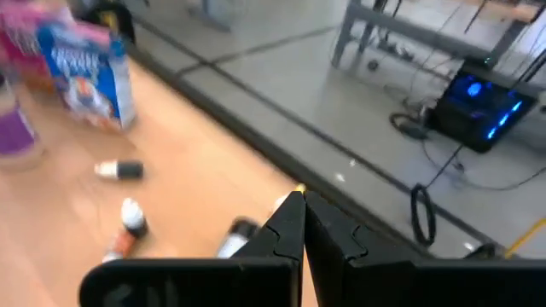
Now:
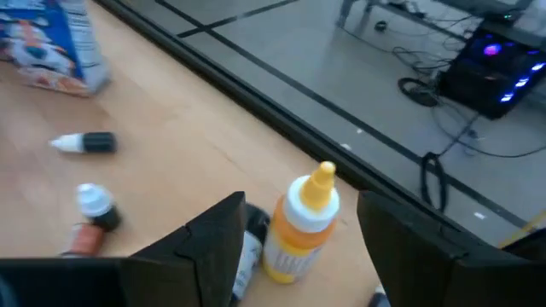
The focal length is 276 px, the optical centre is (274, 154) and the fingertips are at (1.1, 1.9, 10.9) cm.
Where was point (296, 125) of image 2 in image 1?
[289, 157]
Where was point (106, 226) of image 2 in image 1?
[136, 235]
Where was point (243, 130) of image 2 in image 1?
[245, 162]
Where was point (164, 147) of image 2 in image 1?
[180, 175]
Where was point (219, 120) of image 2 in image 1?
[225, 154]
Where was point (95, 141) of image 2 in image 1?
[128, 170]
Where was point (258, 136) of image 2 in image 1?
[257, 167]
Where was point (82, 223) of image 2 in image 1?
[121, 231]
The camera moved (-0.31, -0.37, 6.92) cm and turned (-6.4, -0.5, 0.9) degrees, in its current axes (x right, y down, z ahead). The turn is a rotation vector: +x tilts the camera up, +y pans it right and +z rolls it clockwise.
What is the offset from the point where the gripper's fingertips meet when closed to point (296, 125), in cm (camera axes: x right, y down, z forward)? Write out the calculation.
Match in image 1: (289, 157)
Lens distortion: small
Corrected for the turn = (289, 157) rotated by (6.4, 0.5, -0.9) degrees = (291, 126)
Parallax in x = 291 - 296 = -5 px, too small to triangulate
Depth by eye ~ 29.7 cm
Right of the camera = (x - centre x) * depth / focal length = (296 - 274) * 29.7 / 276 = 2.4 cm
Down from the camera = (y - centre y) * depth / focal length = (125 - 154) * 29.7 / 276 = -3.1 cm
Offset = (right, down, depth) - fingertips = (2.4, -3.1, 29.7) - (1.1, 1.9, 10.9) = (1.3, -5.0, 18.8) cm
If I closed now, would that point be between the fingertips? no
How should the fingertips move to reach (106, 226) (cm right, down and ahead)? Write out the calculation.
Match in image 1: (136, 235)
Lens distortion: small
Corrected for the turn = (136, 235) rotated by (6.4, 0.5, -0.9) degrees = (144, 204)
Parallax in x = 144 - 106 = 38 px
Pixels from centre = 144 - 274 = -130 px
Depth = (focal length * move right - pixels from centre * move ahead) / parallax = (276 * (-0.31) - (-130) * 6.92) / 38 = (-85.56 - (-899.6)) / 38 = 814.04 / 38 = 21.4 cm
Right of the camera ~ -13.2 cm
Down from the camera ~ 5.6 cm
Offset = (right, down, depth) - fingertips = (-13.2, 5.6, 21.4) - (1.1, 1.9, 10.9) = (-14.3, 3.7, 10.5) cm
If I closed now, would that point be between the fingertips? no
